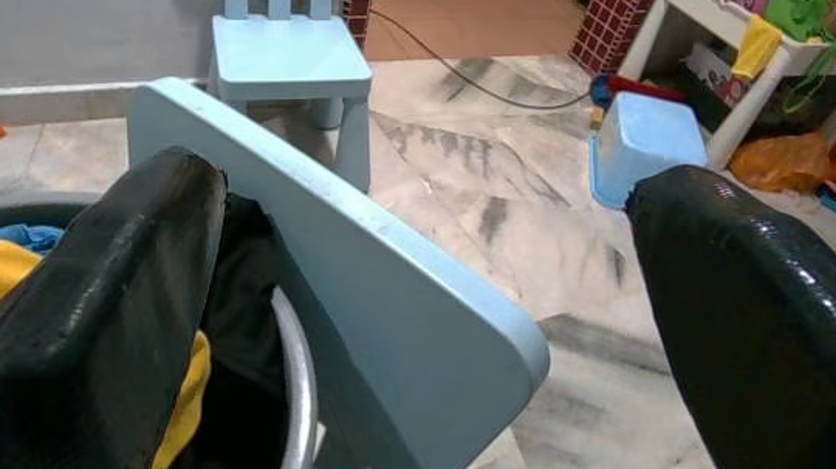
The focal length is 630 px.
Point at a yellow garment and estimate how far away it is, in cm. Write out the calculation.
Position in the image: (762, 37)
Opposite edges: (747, 78), (767, 22)
Span in pixels = sqrt((767 - 747)^2 + (78 - 22)^2) = 59 px
Actual span: about 13.4 cm
Distance = focal length * actual span / span in pixels = 630 * 13.4 / 59 = 143.1 cm
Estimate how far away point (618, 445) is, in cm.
102.3
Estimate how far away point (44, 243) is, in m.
0.406
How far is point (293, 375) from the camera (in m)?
0.371
